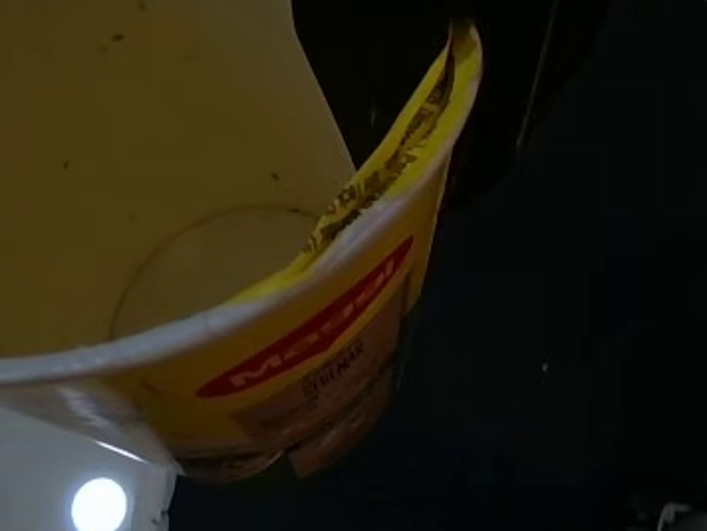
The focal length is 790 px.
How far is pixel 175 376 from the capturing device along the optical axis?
0.062m

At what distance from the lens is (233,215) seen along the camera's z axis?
5.97 inches

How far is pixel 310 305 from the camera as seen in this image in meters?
0.060

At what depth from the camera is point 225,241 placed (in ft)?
0.491

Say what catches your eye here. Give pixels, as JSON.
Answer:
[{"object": "empty yellow cup", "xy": [14, 126]}]

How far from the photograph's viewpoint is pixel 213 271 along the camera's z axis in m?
0.146
